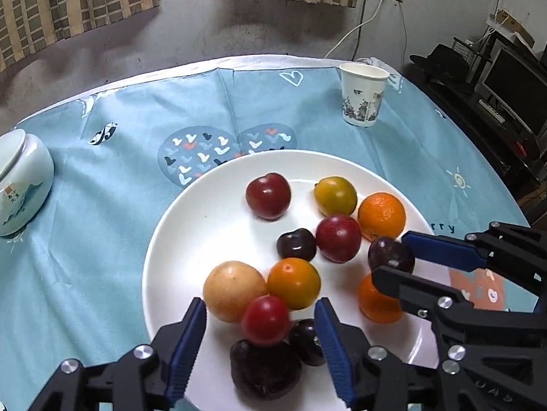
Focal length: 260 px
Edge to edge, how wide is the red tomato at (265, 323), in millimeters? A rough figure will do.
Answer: 30 mm
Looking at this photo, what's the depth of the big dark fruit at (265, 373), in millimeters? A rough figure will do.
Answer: 148 mm
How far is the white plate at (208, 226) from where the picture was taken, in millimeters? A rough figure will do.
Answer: 222 mm
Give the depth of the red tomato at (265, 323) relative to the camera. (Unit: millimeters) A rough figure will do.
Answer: 150 mm
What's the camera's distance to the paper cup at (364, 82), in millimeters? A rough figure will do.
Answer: 276 mm
